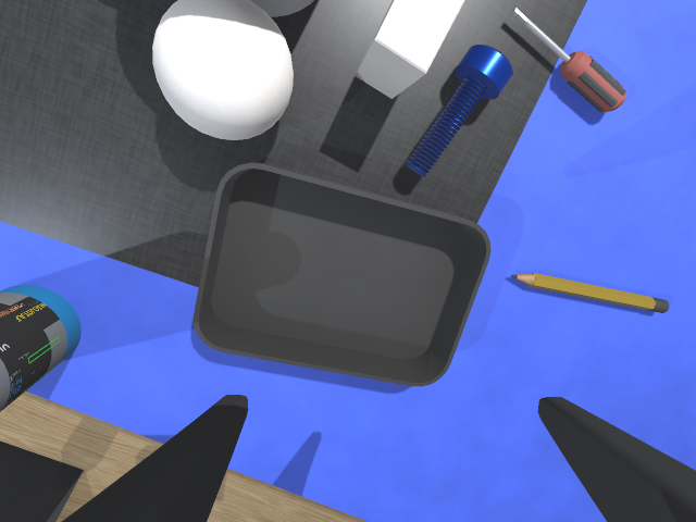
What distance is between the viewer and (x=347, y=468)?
0.981 feet

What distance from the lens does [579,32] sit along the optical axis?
23.0 cm

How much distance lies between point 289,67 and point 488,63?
110mm

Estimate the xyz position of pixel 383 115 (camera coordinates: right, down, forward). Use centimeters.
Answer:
(2.2, -9.2, 23.0)

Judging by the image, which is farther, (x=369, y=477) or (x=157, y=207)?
(x=369, y=477)

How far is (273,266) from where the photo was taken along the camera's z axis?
0.803 feet

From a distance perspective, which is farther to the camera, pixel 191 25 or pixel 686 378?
pixel 686 378

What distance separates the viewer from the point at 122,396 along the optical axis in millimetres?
261

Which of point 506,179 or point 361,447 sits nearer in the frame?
point 506,179

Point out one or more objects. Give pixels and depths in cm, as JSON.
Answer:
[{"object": "box", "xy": [407, 44], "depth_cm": 15.8}, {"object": "tray", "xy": [336, 277], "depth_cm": 25.2}, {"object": "bolt", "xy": [476, 82], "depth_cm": 21.1}, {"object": "pencil", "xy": [593, 291], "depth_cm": 26.9}, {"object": "ball", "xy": [223, 66], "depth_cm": 15.5}, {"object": "screwdriver", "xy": [583, 73], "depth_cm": 22.1}]

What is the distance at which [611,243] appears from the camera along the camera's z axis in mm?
272

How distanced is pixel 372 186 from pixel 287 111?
0.070 metres

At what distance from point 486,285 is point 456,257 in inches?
1.40

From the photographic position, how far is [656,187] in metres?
0.264

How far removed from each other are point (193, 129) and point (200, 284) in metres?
0.094

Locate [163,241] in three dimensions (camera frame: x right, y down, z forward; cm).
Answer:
(-11.9, -1.2, 23.6)

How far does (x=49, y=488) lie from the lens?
3.588ft

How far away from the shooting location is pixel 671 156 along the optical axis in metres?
0.259
